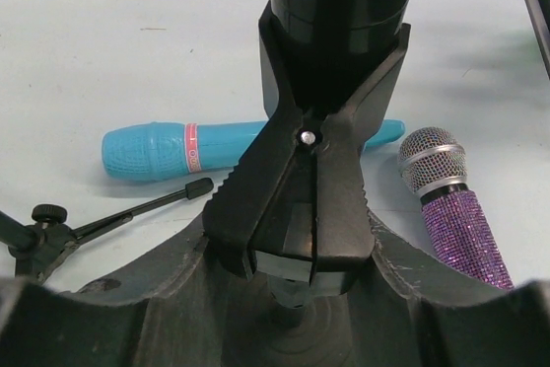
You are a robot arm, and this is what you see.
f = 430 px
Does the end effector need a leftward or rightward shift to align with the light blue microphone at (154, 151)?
left
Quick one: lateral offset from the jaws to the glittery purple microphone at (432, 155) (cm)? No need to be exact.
right by 10 cm
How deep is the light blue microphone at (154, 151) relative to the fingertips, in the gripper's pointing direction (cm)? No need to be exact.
12 cm
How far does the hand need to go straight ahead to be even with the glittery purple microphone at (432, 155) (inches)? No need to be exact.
5 in
